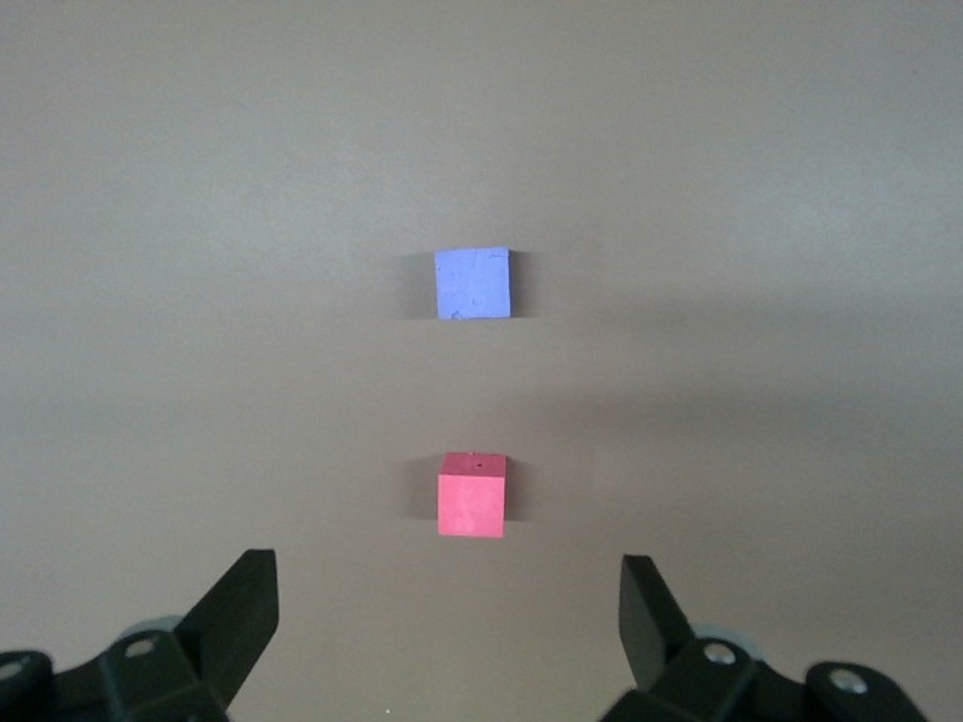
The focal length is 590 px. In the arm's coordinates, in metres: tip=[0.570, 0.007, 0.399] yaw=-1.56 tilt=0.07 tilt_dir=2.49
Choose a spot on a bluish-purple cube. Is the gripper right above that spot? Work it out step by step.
Bluish-purple cube: at (473, 289)
Going straight down, the gripper lands at: (493, 371)
Error right in the image ≈ -0.014 m
Error up in the image ≈ 0.080 m
Image right, in the arm's axes = (cos(yaw), sin(yaw)) = (cos(-1.56), sin(-1.56)) = (0.011, -1.000)
Image up, in the arm's axes = (-sin(yaw), cos(yaw)) = (1.000, 0.011)
Move = error right × image right + error up × image up = -0.014 × (0.011, -1.000) + 0.080 × (1.000, 0.011) = (0.080, 0.015) m
Target = tip + move = (0.570, 0.007) + (0.080, 0.015) = (0.650, 0.022) m
Length of the move = √(0.080² + 0.015²) = 0.081 m
Lined up (within 0.02 m)? 0.081 ≥ 0.02, so no
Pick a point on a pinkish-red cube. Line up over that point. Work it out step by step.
Pinkish-red cube: at (470, 477)
Going straight down, the gripper lands at: (493, 371)
Error right in the image ≈ -0.021 m
Error up in the image ≈ -0.089 m
Image right, in the arm's axes = (cos(yaw), sin(yaw)) = (cos(-1.56), sin(-1.56)) = (0.011, -1.000)
Image up, in the arm's axes = (-sin(yaw), cos(yaw)) = (1.000, 0.011)
Move = error right × image right + error up × image up = -0.021 × (0.011, -1.000) + (-0.089) × (1.000, 0.011) = (-0.089, 0.020) m
Target = tip + move = (0.570, 0.007) + (-0.089, 0.020) = (0.481, 0.027) m
Length of the move = √((-0.089)² + 0.020²) = 0.091 m
Lined up before the move (within 0.02 m)? 0.091 ≥ 0.02, so no
